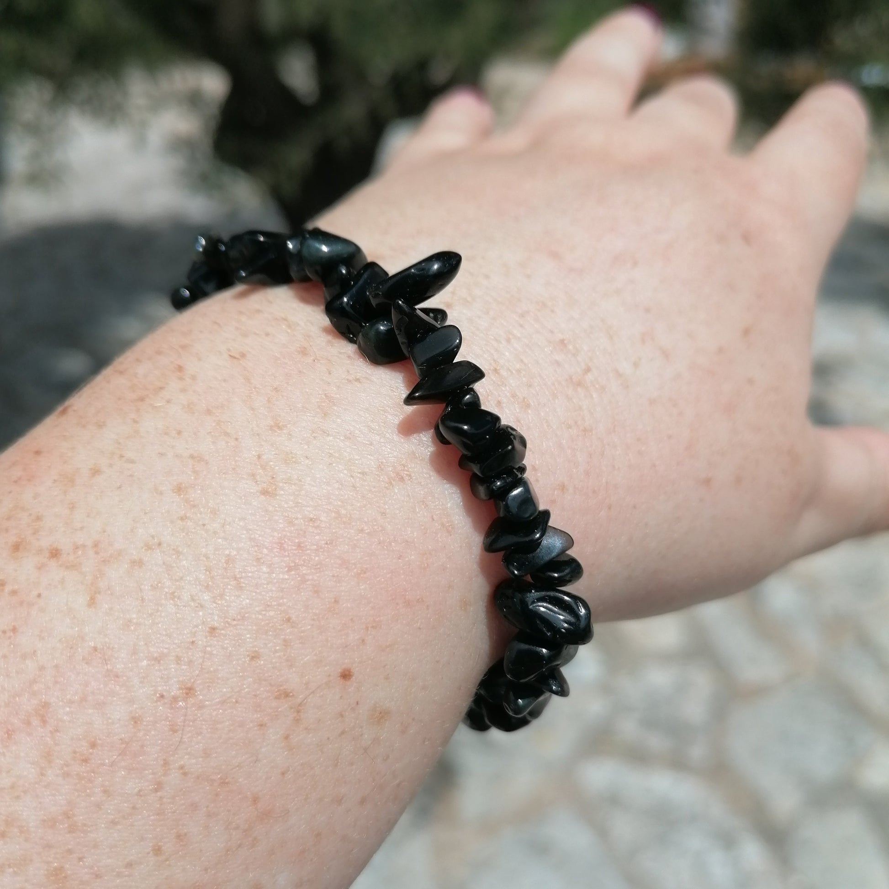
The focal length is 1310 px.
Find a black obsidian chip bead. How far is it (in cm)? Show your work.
Pixel: (545, 612)
Endpoints: (494, 591), (592, 632)
Size in pixels = sqrt((592 - 494)^2 + (632 - 591)^2) = 106 px
True size ≈ 1.2 cm
Distance = focal length * true size / size in pixels = 1310 * 1.2 / 106 = 14.8 cm
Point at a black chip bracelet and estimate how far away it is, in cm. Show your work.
Pixel: (459, 424)
Endpoints: (306, 232), (565, 694)
Size in pixels = sqrt((565 - 306)^2 + (694 - 232)^2) = 530 px
True size ≈ 6.2 cm
Distance = focal length * true size / size in pixels = 1310 * 6.2 / 530 = 15.3 cm
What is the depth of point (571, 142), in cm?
20.5
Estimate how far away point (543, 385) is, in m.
0.161
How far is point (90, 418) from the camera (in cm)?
15.2
